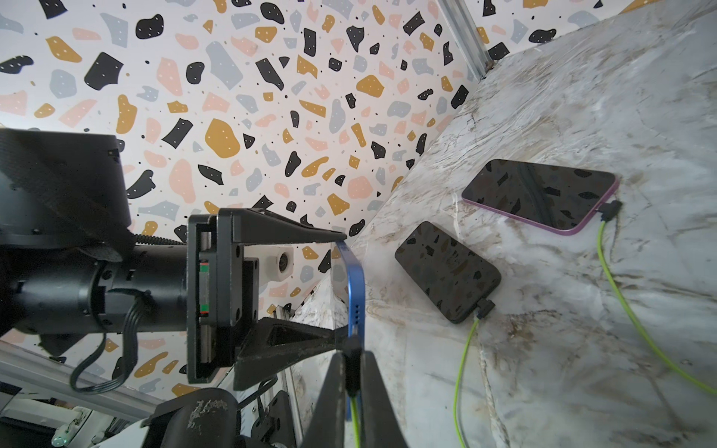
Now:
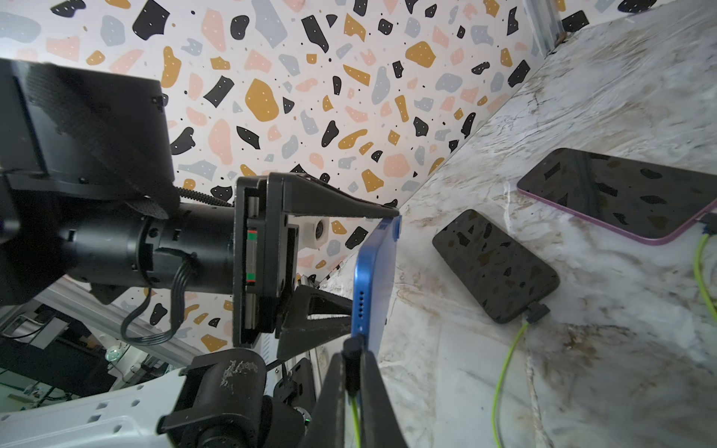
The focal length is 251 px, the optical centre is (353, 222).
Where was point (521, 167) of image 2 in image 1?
[464, 179]
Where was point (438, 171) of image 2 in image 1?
[398, 189]
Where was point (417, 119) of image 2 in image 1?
[374, 143]
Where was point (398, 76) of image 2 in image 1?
[352, 107]
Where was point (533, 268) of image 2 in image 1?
[479, 268]
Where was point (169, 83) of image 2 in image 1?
[125, 129]
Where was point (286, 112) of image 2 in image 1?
[247, 147]
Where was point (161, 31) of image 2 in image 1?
[115, 81]
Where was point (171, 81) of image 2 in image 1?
[128, 127]
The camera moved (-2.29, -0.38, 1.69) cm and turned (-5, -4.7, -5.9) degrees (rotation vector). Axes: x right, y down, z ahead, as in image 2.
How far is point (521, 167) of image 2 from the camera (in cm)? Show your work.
Same point in image 1: (464, 179)
Lens distortion: small
Without the rotation = (464, 179) rotated by (5, 4.7, 5.9) degrees = (497, 167)
Disparity in x = 497 − 521 = -24 px
Pixels from centre = 497 − 353 = 144 px
Depth = (focal length × move right − pixels from centre × move ahead) / disparity = (251 × (-2.29) − 144 × 1.69) / (-24) = (-574.79 − 243.36) / (-24) = -818.15 / (-24) = 34.1 cm
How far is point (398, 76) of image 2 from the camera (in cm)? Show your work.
Same point in image 1: (352, 107)
Lens distortion: small, but non-square pixels can throw off triangulation
Depth by eye ≈ 50.4 cm
